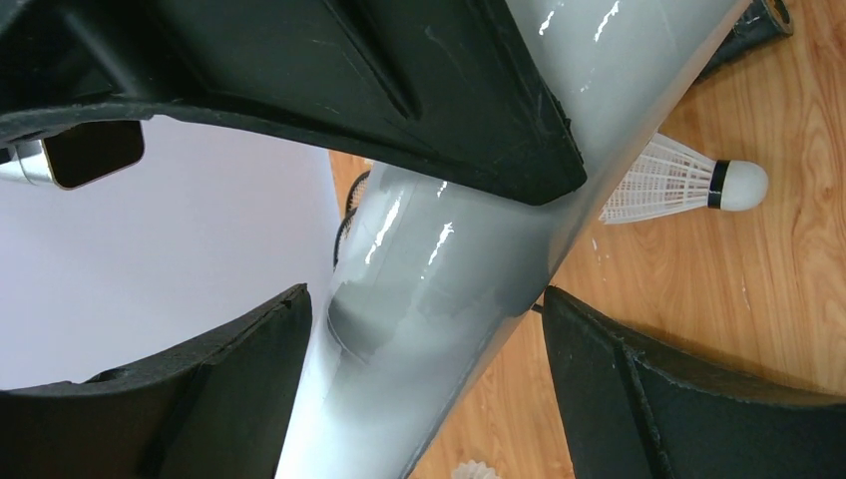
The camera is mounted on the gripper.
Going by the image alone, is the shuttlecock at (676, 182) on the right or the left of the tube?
right

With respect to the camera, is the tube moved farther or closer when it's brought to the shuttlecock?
farther

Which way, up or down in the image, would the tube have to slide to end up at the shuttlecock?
up

